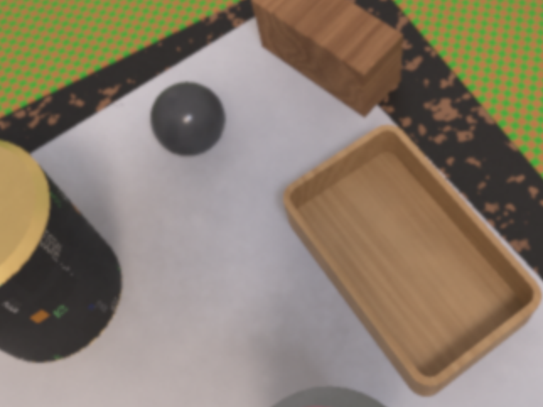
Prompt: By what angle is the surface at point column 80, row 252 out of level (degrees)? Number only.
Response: 90

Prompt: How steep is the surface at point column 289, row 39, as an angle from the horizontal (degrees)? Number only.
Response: 90

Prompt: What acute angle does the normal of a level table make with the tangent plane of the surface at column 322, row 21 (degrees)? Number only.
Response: 90

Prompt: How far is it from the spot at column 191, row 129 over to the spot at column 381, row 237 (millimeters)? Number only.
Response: 119

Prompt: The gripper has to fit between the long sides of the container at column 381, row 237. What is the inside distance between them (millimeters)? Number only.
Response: 69

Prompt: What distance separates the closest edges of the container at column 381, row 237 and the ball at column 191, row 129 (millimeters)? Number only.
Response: 54

